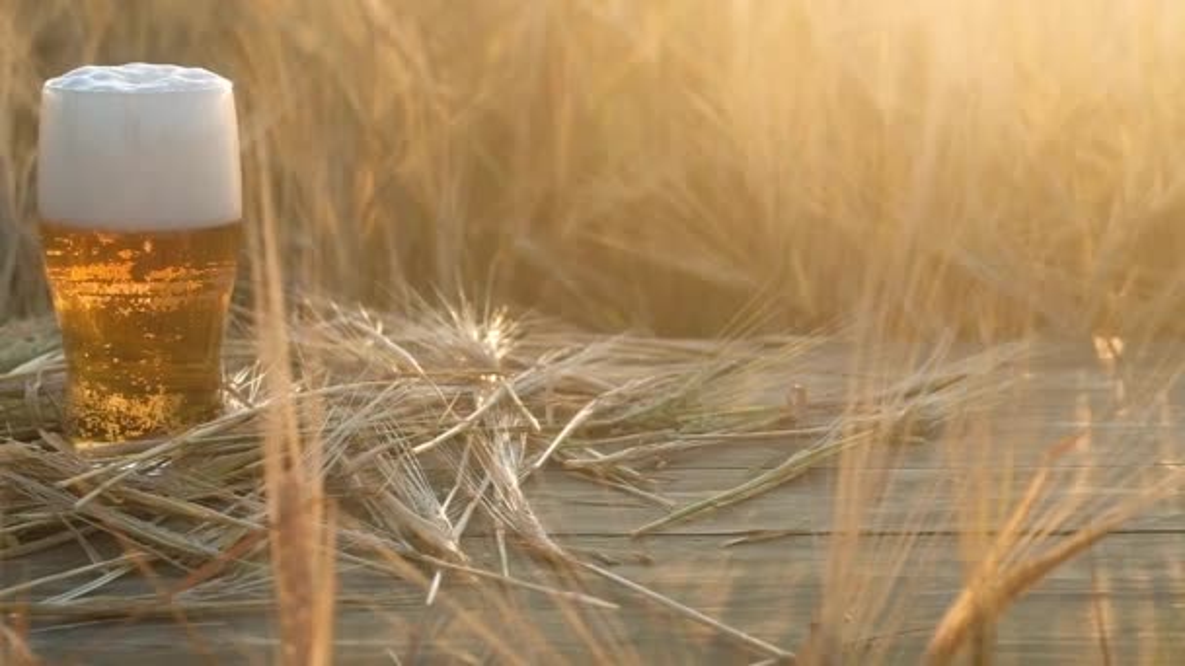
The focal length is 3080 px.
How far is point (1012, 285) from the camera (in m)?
1.58
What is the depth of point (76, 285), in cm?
126.7
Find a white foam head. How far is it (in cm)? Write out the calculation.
Location: (139, 148)
Edge pixels: (39, 145), (236, 152)
Apparent size = sqrt((236 - 39)^2 + (152 - 145)^2) = 197 px
Real size: about 8.0 cm
Depth = focal length * real size / apparent size = 3080 * 8.0 / 197 = 125.1 cm
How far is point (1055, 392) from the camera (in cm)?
141.4
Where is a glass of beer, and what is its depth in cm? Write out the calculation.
Location: (139, 242)
Edge pixels: (139, 63), (139, 437)
Apparent size = 437 - 63 = 374 px
Real size: about 15.4 cm
Depth = focal length * real size / apparent size = 3080 * 15.4 / 374 = 126.8 cm
